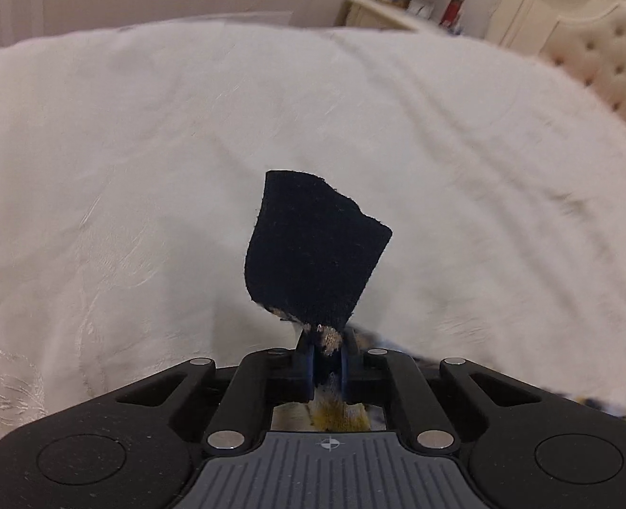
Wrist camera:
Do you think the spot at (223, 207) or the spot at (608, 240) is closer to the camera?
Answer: The spot at (223, 207)
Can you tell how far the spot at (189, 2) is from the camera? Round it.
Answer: 33 inches
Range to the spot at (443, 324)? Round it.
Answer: 8 inches
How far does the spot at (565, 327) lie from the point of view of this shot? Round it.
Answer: 9 inches
